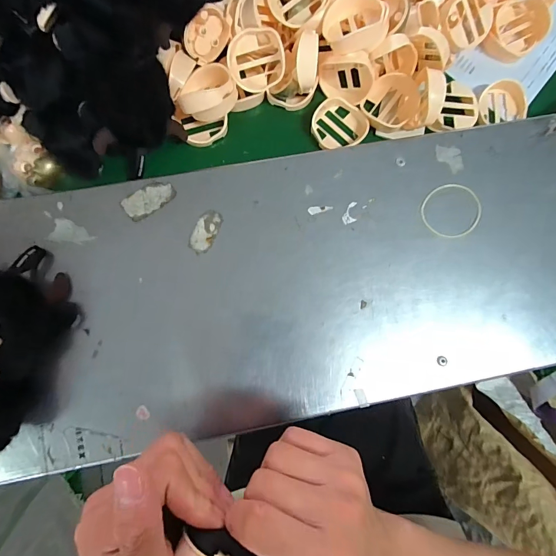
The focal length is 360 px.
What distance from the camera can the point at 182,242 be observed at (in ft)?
1.065

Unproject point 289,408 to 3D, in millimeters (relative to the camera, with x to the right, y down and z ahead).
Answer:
(9, 112, 315)

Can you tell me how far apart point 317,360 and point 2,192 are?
342 mm

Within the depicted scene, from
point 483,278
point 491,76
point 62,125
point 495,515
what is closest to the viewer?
point 62,125

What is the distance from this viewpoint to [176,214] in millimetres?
327

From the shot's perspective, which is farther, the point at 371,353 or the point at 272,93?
the point at 272,93

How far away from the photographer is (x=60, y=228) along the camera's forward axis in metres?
0.318

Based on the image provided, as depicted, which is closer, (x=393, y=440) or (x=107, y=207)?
(x=107, y=207)

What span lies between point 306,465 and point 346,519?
3.3 cm

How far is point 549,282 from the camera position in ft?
1.159

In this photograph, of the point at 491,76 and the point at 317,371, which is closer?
the point at 317,371

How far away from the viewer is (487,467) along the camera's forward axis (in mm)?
573

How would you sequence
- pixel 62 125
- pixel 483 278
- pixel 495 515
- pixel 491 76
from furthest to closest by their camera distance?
pixel 495 515, pixel 491 76, pixel 483 278, pixel 62 125

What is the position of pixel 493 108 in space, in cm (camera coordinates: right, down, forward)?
(24.2, -19.1, 39.6)

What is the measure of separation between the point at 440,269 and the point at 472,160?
116 millimetres

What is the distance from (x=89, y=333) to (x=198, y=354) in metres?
0.095

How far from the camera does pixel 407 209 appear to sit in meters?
0.346

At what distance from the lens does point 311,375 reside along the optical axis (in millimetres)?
320

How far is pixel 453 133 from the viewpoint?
35.4 centimetres

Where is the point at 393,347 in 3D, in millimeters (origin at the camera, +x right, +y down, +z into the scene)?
(103, 62, 327)

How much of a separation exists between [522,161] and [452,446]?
482 mm

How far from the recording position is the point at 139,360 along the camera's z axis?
1.024ft

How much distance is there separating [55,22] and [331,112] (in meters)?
0.259
